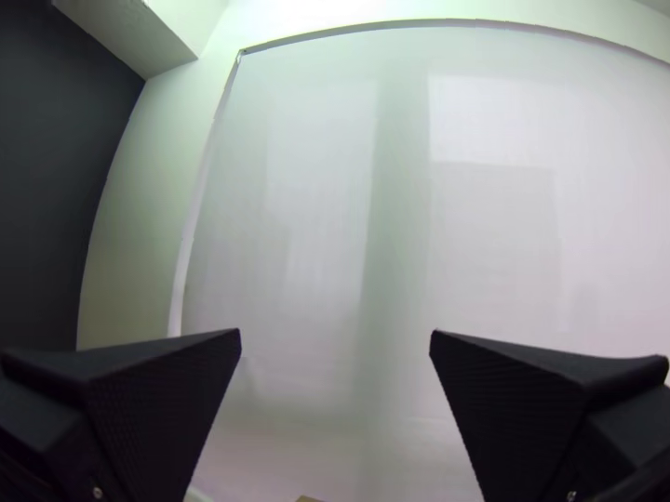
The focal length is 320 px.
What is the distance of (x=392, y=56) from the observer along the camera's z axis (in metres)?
0.753

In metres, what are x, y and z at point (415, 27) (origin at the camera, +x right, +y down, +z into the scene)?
(0.236, -0.659, 0.756)

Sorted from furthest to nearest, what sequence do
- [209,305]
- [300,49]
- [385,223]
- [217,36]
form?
1. [217,36]
2. [300,49]
3. [209,305]
4. [385,223]

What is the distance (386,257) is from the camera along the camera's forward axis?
0.653 meters

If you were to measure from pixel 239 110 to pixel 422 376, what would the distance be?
855mm

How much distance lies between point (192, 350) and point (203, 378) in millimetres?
10

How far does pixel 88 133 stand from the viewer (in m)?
0.886

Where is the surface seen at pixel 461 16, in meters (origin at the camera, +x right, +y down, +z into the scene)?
(0.372, -0.696, 0.707)

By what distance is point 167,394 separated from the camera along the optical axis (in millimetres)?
62

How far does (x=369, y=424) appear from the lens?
58.9cm

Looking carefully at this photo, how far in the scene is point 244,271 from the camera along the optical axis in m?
0.739

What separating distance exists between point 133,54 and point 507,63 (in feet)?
4.355

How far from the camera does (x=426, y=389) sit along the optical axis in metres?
0.576

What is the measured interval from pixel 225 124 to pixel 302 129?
26.7 cm

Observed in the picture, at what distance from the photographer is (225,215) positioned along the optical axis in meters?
0.790

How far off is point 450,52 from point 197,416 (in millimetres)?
929

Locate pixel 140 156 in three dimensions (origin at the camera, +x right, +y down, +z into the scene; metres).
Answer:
(-0.686, -0.338, 0.955)

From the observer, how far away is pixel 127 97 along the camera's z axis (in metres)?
1.021

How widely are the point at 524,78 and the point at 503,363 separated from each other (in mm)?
864

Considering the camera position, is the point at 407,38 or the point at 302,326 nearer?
the point at 302,326

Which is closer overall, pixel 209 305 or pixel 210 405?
pixel 210 405

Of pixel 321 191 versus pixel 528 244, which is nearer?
pixel 528 244

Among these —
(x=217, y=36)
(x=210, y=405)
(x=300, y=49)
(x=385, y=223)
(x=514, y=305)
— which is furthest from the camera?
(x=217, y=36)
